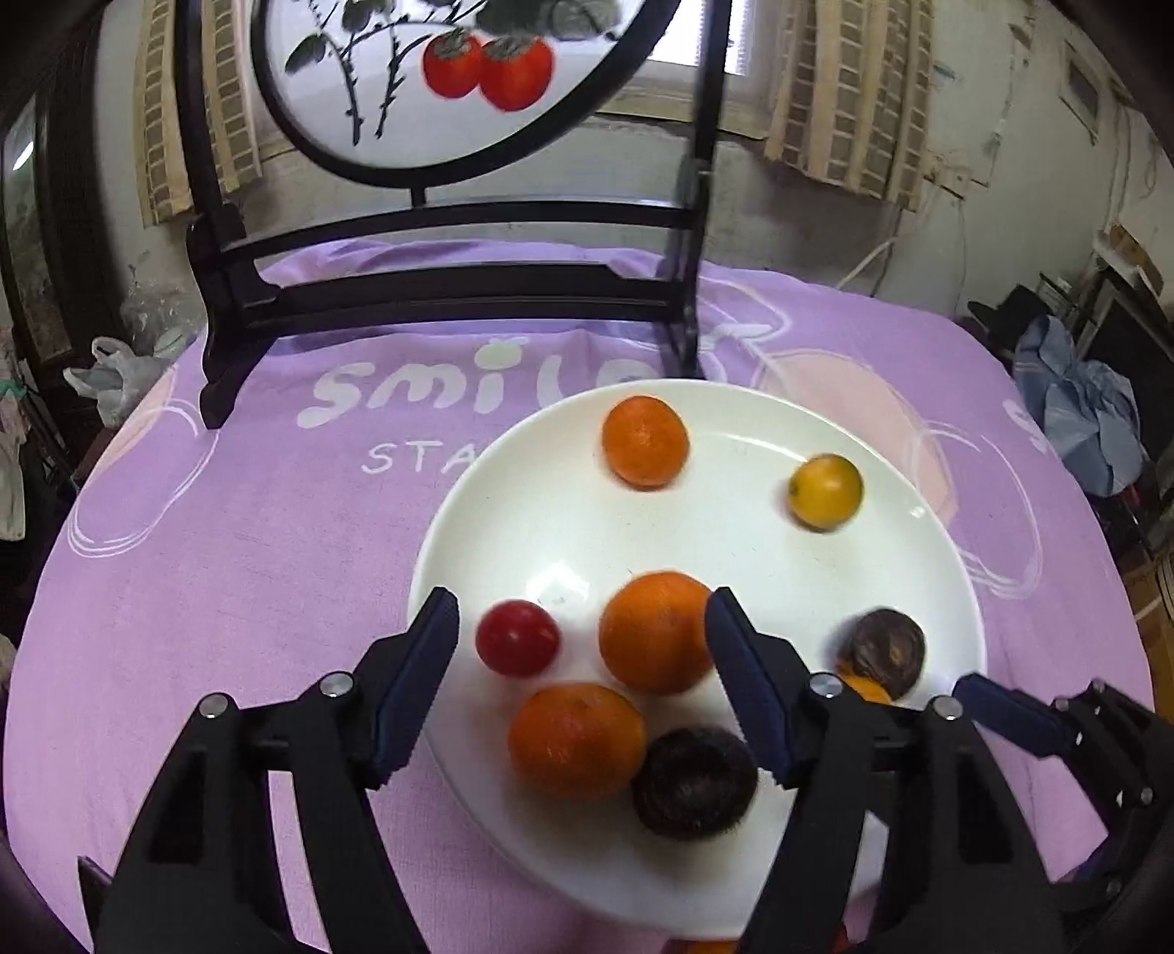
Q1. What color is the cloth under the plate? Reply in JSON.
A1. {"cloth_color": "purple"}

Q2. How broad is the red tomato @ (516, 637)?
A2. roughly 2.8 centimetres

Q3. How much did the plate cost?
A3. The photo doesn't show what the plate cost, so I can't tell.

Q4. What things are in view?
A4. In view are a white plate holding orange fruits, a small red one, a small yellow one and dark round items, plus black gripper fingers, a black-framed picture on a stand, a printed cloth and curtains.

